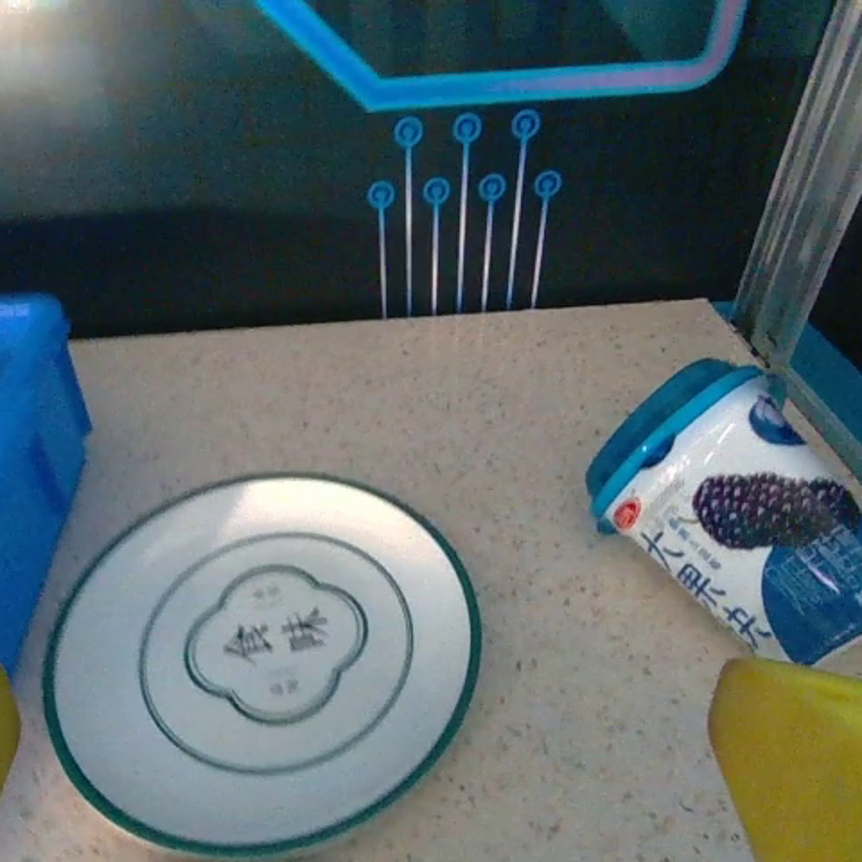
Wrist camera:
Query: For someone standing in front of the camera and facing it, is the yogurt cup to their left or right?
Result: Left
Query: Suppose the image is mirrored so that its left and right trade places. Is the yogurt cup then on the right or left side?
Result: Left
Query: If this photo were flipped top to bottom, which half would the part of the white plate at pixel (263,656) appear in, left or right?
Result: Left
